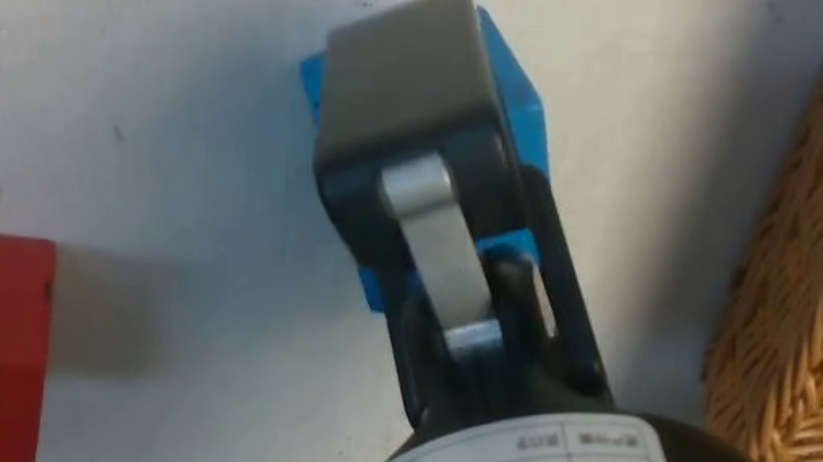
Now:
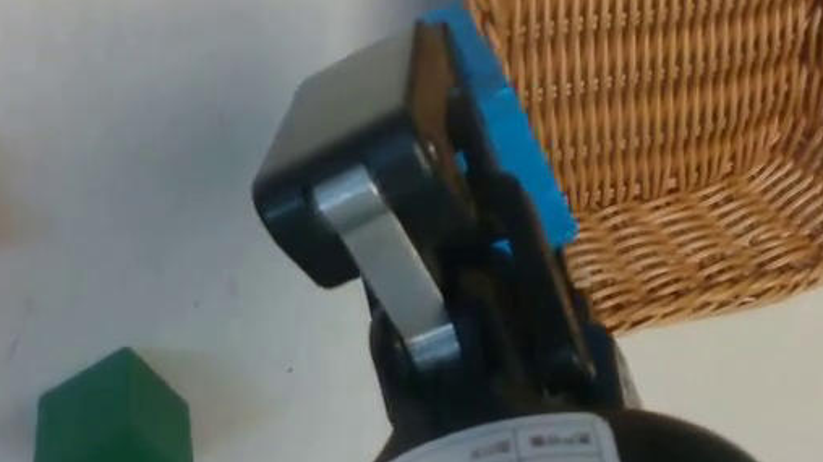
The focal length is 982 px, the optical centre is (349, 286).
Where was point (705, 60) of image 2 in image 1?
out of view
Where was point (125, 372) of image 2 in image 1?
out of view
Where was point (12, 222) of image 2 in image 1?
[152, 352]
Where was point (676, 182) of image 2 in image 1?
out of view
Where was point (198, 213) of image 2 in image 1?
[373, 356]
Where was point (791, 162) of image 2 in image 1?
out of view
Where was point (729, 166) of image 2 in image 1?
out of view
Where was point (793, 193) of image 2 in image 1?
out of view
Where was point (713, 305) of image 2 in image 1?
out of view
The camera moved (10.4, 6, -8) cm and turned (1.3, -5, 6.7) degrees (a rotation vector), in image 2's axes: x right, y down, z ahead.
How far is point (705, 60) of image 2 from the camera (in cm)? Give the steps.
In image 1: out of view, so can't triangulate
Estimated depth ≈ 39.6 cm
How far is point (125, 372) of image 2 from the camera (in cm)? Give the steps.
In image 1: out of view, so can't triangulate
Estimated depth ≈ 43.6 cm
